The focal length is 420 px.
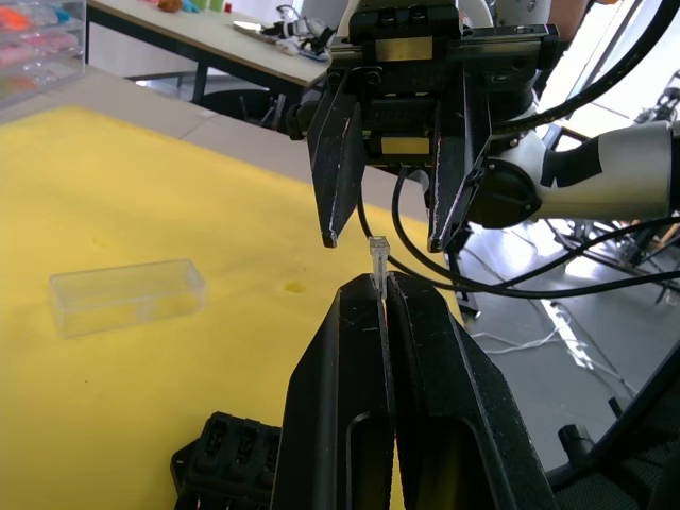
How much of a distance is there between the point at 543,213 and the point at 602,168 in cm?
4.9

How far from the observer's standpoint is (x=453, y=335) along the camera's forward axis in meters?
0.069

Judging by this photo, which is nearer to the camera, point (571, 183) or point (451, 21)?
point (451, 21)

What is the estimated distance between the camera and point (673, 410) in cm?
53.9

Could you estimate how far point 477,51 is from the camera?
0.138 meters

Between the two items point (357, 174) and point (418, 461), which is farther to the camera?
point (357, 174)

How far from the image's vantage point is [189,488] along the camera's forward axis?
0.180m

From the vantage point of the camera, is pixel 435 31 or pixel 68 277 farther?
pixel 68 277

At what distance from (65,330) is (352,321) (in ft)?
0.791

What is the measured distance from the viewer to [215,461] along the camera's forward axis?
186 mm

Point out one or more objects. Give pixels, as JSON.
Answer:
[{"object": "small grey-clear blade fuse", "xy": [379, 257]}]

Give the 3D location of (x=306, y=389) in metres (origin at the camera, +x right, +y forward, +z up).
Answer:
(-0.005, 0.064, -0.021)

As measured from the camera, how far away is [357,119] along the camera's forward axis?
145 millimetres

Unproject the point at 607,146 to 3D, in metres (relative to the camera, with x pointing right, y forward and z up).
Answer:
(0.190, 0.291, 0.075)

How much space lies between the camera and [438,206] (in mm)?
111

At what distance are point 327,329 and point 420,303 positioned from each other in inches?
0.70

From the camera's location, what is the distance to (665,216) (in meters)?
0.289
